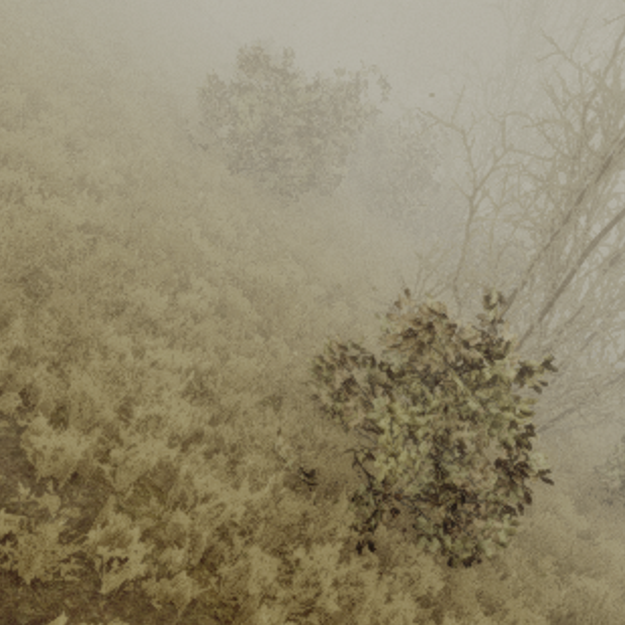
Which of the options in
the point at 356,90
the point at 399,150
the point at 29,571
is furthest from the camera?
the point at 399,150

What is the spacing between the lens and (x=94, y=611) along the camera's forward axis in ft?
13.9

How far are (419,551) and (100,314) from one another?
3.83m

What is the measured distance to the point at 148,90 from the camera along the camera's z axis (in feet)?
53.1

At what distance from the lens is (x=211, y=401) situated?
22.5 ft

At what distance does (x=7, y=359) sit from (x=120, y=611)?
7.66 ft

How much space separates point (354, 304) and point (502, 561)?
6249 mm

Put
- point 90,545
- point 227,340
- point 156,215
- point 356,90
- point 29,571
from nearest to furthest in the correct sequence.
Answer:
point 29,571, point 90,545, point 227,340, point 156,215, point 356,90

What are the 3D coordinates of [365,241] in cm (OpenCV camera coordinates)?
(150, -180, 1731)

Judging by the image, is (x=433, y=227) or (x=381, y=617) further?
(x=433, y=227)

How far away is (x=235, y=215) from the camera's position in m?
12.0

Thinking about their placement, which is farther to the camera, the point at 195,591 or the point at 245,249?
the point at 245,249

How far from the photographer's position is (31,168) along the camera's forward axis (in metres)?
8.64

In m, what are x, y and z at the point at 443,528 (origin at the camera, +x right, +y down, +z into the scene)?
(1.18, 1.93, 5.47)

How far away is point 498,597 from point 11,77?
10.1 meters

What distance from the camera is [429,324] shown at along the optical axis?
5.25 meters

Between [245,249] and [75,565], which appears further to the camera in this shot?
[245,249]

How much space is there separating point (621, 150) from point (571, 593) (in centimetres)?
525

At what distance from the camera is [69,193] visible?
8.42 metres

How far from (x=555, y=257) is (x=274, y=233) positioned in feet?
19.0

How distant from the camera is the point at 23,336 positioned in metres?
5.78

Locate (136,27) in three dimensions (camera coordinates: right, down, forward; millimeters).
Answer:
(-5351, -8941, 22804)

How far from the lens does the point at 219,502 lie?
16.3 ft
